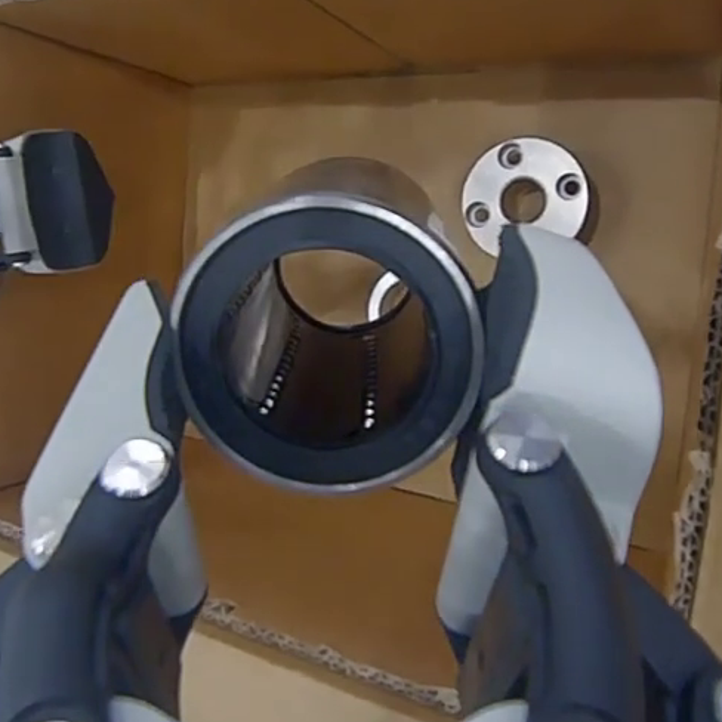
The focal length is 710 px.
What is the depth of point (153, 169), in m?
0.405
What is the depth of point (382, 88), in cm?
36.8
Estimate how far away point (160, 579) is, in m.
0.084
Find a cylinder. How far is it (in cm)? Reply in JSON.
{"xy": [318, 372], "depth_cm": 13.9}
